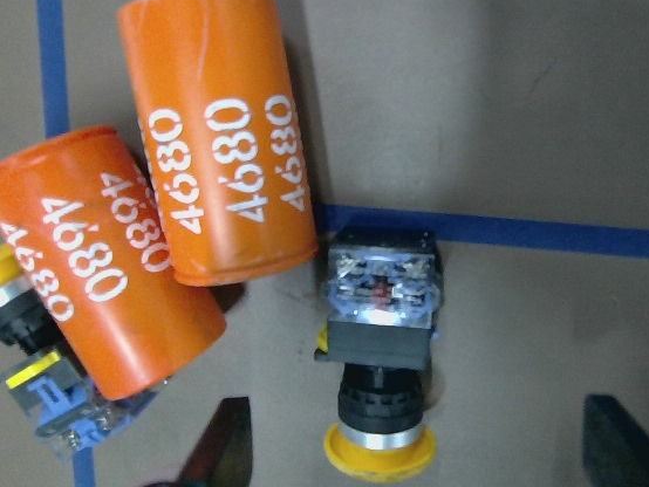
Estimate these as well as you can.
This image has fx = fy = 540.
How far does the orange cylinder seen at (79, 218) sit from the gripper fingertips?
Estimated at 11.4 cm.
